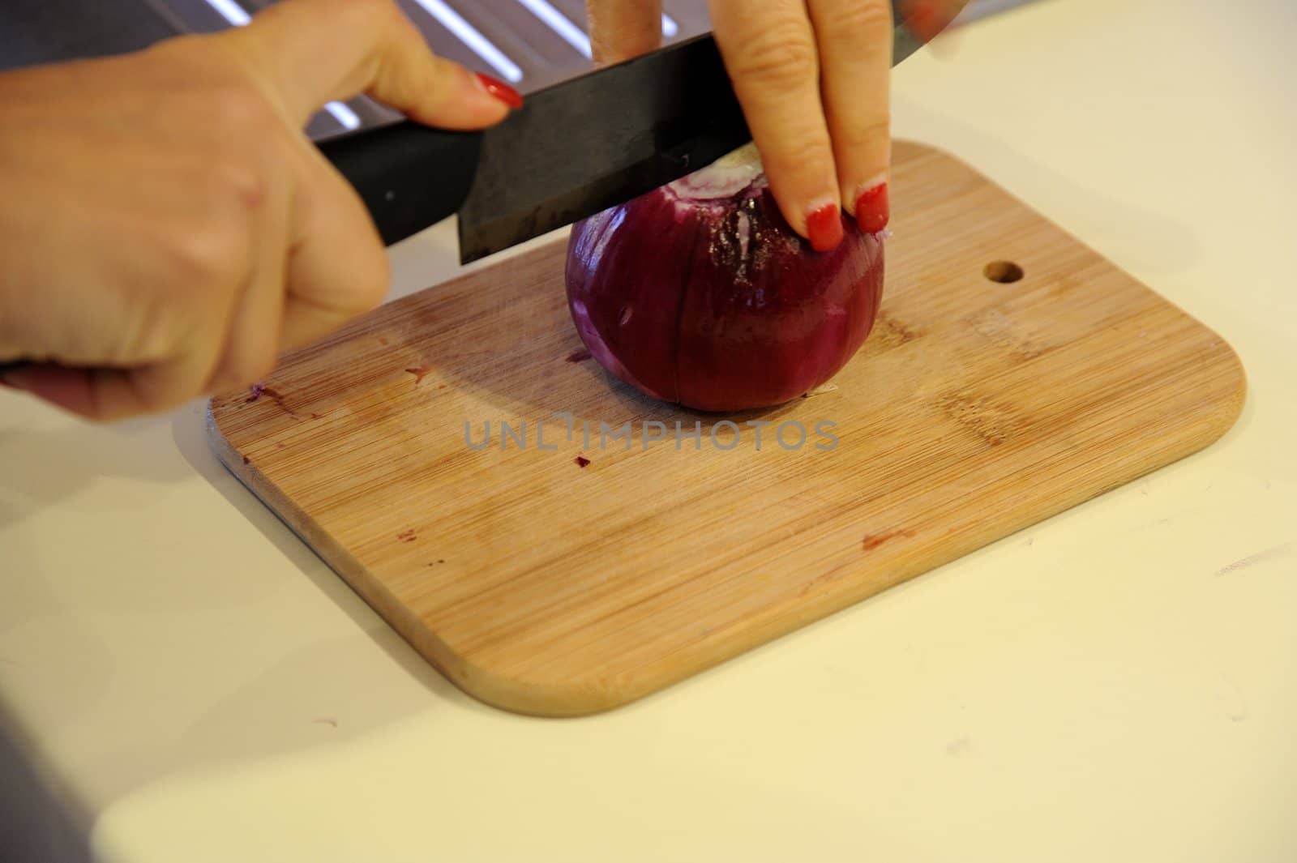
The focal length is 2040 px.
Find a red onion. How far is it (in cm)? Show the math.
Pixel: (719, 293)
Edges: (568, 275), (877, 309)
Span in the image = √((877 - 568)² + (309 - 275)²) = 311 px
Actual span ≈ 8.5 cm
Distance = focal length × actual span / span in the image = 2040 × 8.5 / 311 = 55.8 cm
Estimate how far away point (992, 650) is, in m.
0.53
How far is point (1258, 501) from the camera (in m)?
0.58
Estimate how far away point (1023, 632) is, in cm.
53.7
